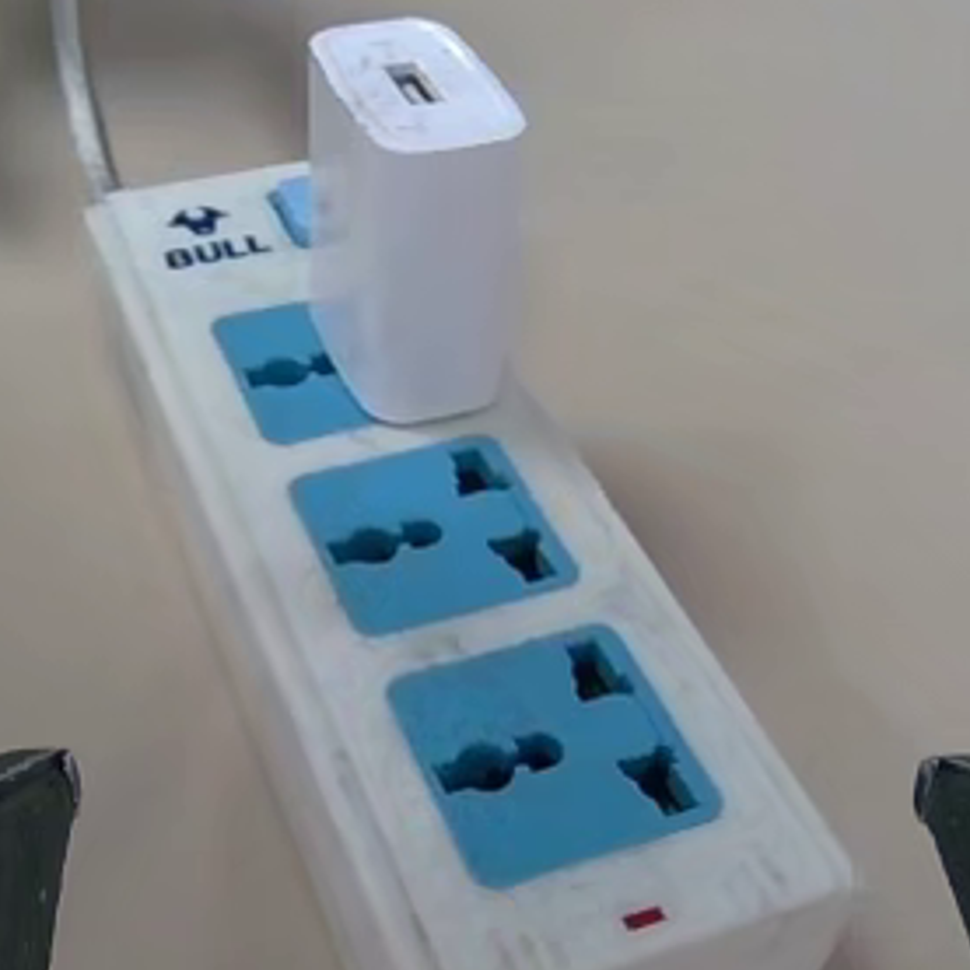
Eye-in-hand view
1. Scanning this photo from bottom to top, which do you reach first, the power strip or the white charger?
The power strip.
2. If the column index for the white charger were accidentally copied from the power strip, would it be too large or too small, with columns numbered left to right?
Too large.
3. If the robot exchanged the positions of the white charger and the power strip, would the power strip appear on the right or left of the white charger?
Left.
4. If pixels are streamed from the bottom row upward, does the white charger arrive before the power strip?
No.
